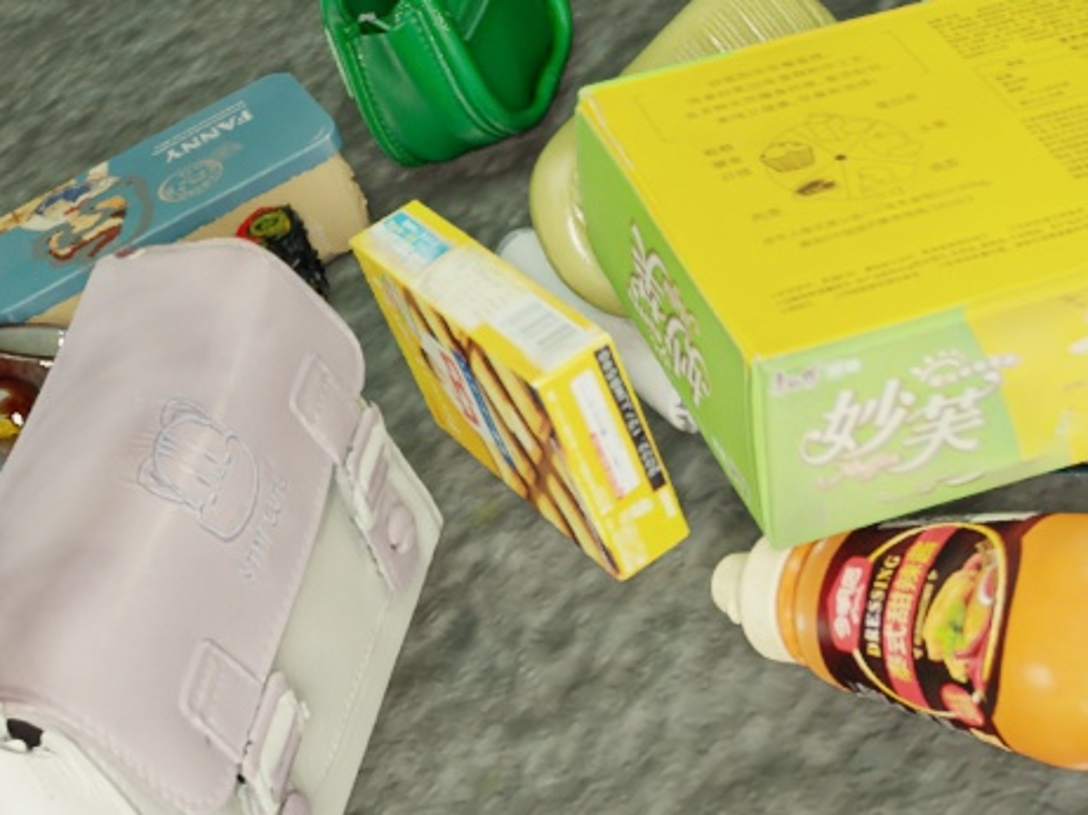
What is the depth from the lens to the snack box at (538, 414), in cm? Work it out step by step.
Opposite edges: (355, 235), (686, 535)
True size across the view: about 15.2 cm
Apparent size = sqrt((686 - 355)^2 + (535 - 235)^2) = 447 px
Focal length: about 2160 px
Depth = focal length * true size / apparent size = 2160 * 15.2 / 447 = 73.4 cm
